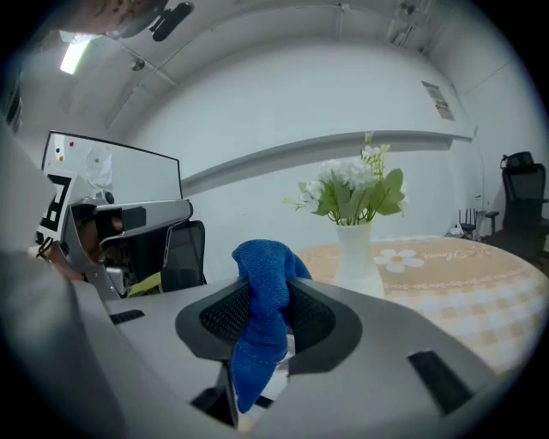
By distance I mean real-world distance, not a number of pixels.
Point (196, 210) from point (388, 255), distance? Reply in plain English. Close to 1622 mm.
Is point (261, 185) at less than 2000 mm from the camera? Yep.
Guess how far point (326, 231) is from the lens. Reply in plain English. Estimated at 1089 mm.
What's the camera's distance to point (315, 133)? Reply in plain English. Its depth is about 897 mm.
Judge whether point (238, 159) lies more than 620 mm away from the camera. Yep.
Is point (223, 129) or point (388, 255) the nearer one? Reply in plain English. Point (388, 255) is in front.
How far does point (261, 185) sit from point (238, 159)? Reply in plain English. Best guess: 307 mm.
